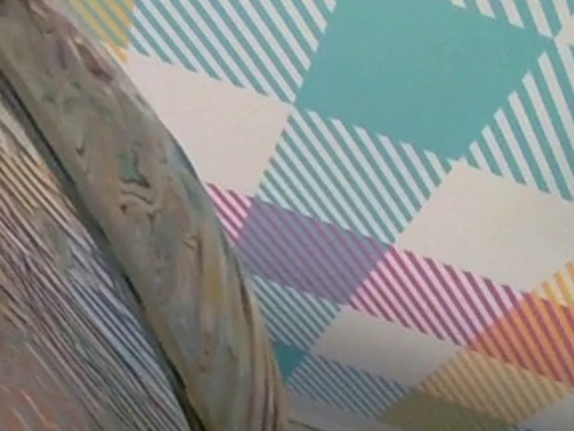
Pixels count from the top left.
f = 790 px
What's the camera depth reading for point (333, 288)? 53.6 cm.
Order point (467, 366) and point (142, 254) by distance to the camera: which is closest? Point (142, 254).
Is point (475, 218) less than 70 cm out from the lens? Write 1 for yes and 0 for no. 1
Compare point (240, 126) with point (369, 394): which one is closer to the camera? Point (240, 126).
What's the depth to point (379, 206)? 45.2 cm.
what's the real distance point (369, 394) to point (142, 254) 60.2 cm.
